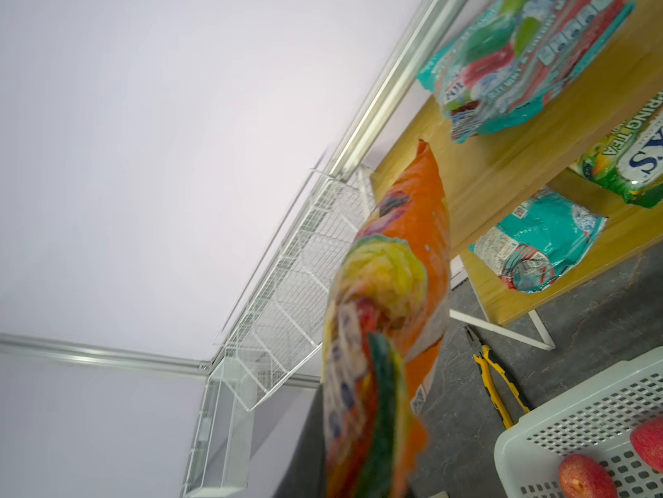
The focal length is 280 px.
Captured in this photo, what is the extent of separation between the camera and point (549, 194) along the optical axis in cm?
30.8

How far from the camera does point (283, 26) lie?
12.02 inches

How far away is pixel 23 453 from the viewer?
63.3cm

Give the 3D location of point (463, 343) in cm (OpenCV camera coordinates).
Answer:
(27.7, 18.4, 57.8)

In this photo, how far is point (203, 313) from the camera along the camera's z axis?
2.289ft

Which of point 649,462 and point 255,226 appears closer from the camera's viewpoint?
point 649,462

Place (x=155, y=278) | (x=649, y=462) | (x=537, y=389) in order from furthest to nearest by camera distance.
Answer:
(x=155, y=278) → (x=537, y=389) → (x=649, y=462)

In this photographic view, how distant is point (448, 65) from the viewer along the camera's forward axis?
257 mm

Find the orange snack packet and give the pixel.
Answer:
(396,267)

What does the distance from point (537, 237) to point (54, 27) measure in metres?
0.57

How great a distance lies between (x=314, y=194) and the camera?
0.45 m

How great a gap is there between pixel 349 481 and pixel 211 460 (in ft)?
2.67

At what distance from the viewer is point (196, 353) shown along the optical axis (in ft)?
2.74

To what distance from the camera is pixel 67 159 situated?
1.314 feet

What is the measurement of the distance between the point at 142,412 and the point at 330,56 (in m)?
0.91

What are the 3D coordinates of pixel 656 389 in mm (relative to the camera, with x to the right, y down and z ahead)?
(349, 141, 290)

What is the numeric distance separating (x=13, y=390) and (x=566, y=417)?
1.07 meters

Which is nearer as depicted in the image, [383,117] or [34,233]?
[383,117]
